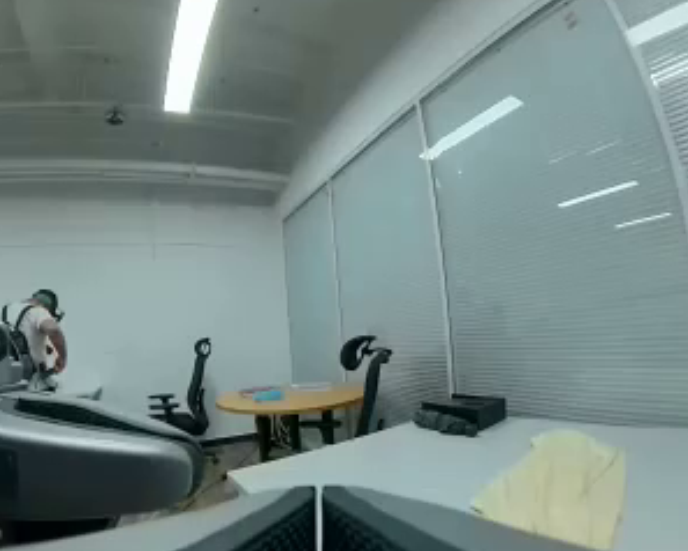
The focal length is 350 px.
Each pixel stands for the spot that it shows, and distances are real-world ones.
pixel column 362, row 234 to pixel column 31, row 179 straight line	294cm
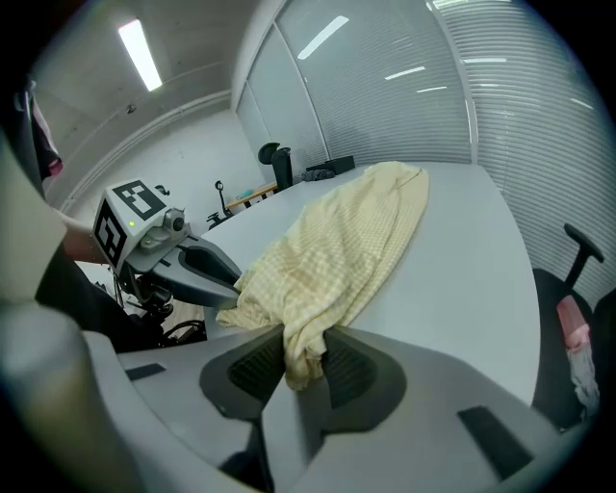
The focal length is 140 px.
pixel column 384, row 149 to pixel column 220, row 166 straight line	295cm
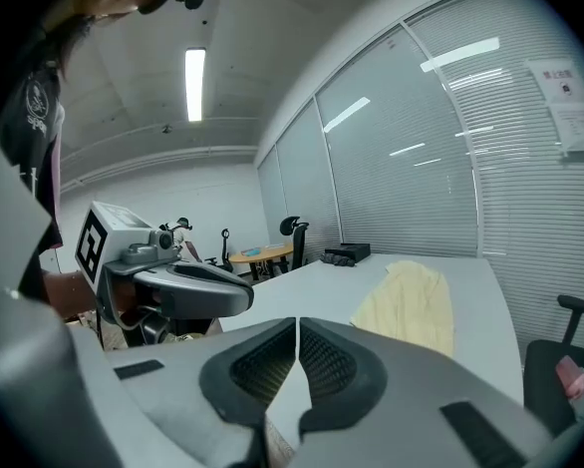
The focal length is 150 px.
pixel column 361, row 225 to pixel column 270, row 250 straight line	111cm
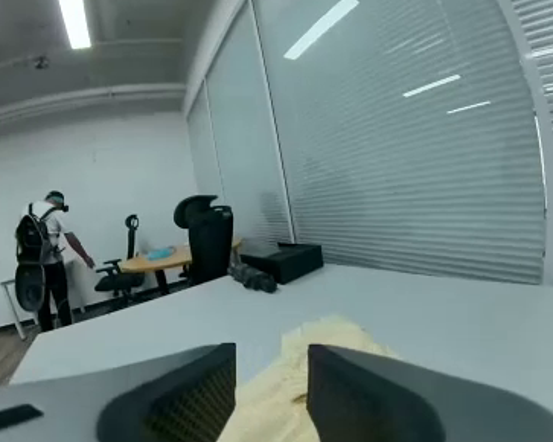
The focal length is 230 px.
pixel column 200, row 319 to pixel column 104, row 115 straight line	335cm
